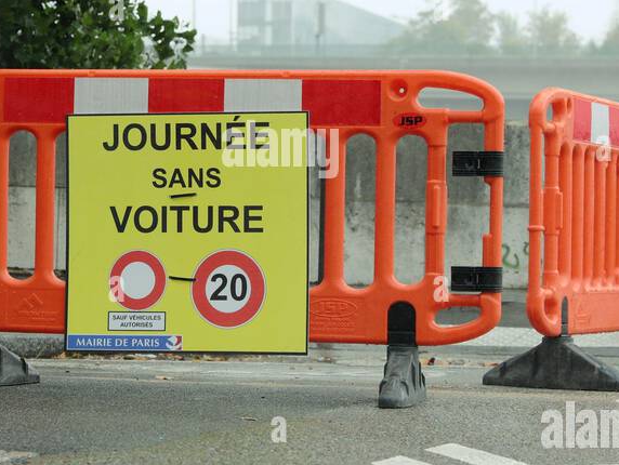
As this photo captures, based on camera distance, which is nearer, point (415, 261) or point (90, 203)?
point (90, 203)

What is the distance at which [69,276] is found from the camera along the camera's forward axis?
23.2 ft

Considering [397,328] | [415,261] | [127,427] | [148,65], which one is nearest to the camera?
[127,427]

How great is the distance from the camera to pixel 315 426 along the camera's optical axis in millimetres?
5975

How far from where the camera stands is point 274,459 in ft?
17.0

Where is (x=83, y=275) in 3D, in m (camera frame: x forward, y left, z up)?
(7.06, 0.90, -0.17)

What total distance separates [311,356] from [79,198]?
3418 mm

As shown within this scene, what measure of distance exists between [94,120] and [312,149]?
0.89 m

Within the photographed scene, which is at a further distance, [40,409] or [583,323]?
[583,323]

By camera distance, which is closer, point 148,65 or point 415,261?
point 415,261

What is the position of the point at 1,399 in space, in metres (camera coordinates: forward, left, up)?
(6.69, 1.16, -0.63)

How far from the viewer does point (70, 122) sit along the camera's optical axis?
23.4 ft

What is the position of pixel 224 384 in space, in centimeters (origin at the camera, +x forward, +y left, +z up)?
(767, 37, -66)

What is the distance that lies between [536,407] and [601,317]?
163 centimetres

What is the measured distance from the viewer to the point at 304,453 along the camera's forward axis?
17.4 ft

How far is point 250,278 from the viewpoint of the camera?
22.7 ft

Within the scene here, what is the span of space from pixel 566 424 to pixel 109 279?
6.59ft

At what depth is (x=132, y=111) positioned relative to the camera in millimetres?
7071

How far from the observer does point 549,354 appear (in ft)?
25.4

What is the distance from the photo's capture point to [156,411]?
636 cm

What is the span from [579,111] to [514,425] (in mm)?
2217

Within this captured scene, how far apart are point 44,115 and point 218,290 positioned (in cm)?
106

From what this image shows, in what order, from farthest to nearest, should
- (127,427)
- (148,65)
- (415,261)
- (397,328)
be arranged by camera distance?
(148,65)
(415,261)
(397,328)
(127,427)
